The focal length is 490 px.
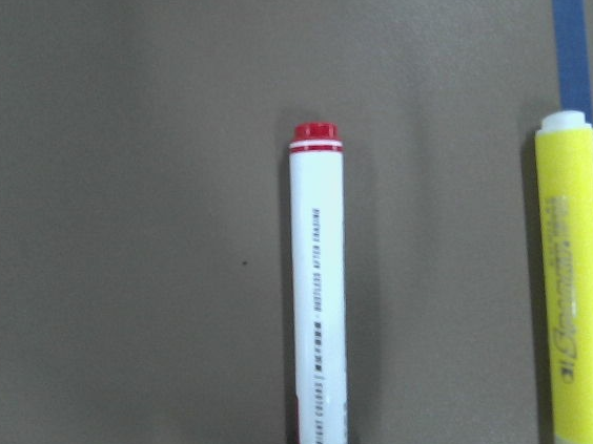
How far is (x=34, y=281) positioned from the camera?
153mm

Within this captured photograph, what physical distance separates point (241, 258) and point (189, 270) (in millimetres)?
17

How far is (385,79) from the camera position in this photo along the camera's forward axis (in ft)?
0.509

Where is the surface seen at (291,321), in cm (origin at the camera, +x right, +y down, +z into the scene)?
(-0.2, 3.2, 15.6)

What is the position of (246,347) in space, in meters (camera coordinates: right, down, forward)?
(-0.016, 0.040, 0.155)

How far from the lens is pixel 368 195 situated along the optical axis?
156 mm

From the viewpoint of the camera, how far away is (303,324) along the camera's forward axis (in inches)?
5.57

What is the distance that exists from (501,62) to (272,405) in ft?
0.431

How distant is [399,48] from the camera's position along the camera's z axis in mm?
155

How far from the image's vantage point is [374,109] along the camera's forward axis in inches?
6.11

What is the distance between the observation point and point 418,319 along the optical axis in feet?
0.514

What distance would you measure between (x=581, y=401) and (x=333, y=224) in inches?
3.57

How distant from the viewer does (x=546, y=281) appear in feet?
0.500

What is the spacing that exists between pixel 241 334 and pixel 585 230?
0.353ft

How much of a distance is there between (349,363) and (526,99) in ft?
0.333

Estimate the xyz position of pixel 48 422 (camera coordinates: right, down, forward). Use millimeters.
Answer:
(-79, 64, 154)

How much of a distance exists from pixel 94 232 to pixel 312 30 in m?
0.094

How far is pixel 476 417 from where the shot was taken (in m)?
0.158
